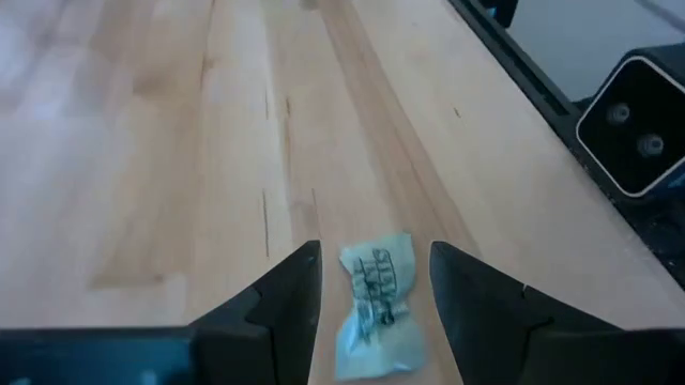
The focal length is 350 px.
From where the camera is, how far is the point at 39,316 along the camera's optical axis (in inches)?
5.47

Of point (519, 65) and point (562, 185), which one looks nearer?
point (562, 185)

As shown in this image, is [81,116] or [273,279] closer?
[273,279]

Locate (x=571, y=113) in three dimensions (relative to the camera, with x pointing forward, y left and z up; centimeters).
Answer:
(18.3, -12.0, 4.4)

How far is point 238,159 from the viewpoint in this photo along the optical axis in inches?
7.14

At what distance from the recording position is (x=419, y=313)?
130 mm

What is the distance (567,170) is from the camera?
0.535 feet

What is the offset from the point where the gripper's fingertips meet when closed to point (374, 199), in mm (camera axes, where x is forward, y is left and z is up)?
(52, -3, 17)

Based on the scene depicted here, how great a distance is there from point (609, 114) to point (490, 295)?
11.9 centimetres

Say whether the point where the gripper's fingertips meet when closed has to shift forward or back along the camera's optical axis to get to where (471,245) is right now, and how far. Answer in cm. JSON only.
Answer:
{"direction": "forward", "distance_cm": 3.5}

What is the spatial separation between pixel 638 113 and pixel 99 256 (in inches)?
9.07

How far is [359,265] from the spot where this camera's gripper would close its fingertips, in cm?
3.1

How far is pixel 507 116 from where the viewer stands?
187 millimetres

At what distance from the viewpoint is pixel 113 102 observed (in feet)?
0.71

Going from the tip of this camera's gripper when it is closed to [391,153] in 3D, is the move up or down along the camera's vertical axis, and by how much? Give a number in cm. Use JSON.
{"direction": "up", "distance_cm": 4.1}

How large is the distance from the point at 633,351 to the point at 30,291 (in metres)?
0.20

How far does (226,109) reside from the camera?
206mm

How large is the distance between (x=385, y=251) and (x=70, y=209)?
0.16 m

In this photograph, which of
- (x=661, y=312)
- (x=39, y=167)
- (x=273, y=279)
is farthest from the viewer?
(x=39, y=167)

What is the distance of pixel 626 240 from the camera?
0.14 meters

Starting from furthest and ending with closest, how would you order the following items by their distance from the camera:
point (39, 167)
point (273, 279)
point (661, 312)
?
point (39, 167) > point (661, 312) > point (273, 279)

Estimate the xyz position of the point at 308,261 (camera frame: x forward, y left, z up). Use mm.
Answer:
(89, 9, -17)

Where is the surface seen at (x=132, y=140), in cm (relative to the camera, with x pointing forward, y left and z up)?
(19.6, 12.1, 3.1)

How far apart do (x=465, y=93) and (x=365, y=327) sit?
0.14m

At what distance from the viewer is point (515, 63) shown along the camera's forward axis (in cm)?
21.4

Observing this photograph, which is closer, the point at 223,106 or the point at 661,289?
the point at 661,289

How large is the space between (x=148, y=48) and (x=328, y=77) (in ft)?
0.47
